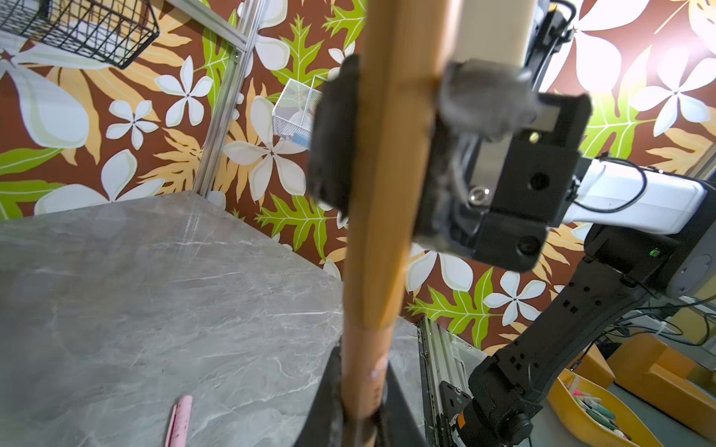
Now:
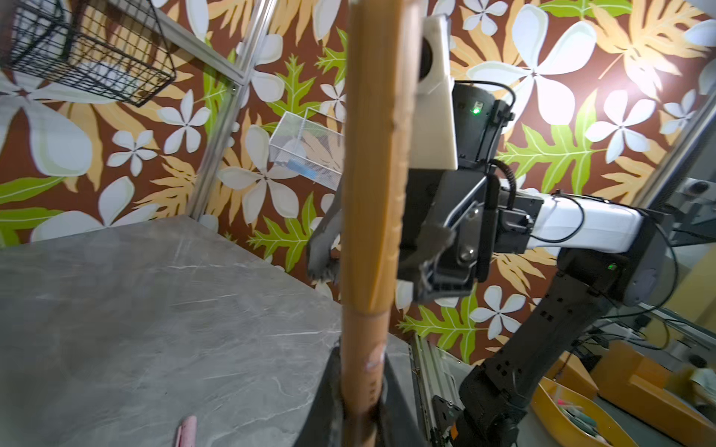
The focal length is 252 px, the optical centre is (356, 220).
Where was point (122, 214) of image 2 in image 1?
[127, 189]
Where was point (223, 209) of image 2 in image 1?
[230, 186]
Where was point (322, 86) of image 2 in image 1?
[330, 51]
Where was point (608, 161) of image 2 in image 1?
[655, 134]
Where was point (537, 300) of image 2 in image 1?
[559, 287]
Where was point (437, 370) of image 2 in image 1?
[446, 354]
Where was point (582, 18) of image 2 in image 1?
out of view
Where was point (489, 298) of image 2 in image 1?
[505, 284]
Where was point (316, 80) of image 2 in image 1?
[323, 44]
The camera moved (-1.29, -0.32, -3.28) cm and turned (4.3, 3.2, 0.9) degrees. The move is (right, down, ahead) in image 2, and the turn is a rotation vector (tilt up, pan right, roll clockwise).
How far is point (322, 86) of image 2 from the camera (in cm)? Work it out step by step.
Match in image 1: (330, 51)
Lens distortion: small, but non-square pixels can throw off triangulation
Estimated depth: about 65.3 cm
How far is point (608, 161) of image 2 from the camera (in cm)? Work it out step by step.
Match in image 1: (655, 134)
Lens distortion: small
With the camera's turn undone = (655, 134) rotated by (-4.3, -3.2, -0.9) degrees = (616, 155)
Shift in x = 616 - 608 = 8 px, too small to triangulate
Estimated depth: about 59.0 cm
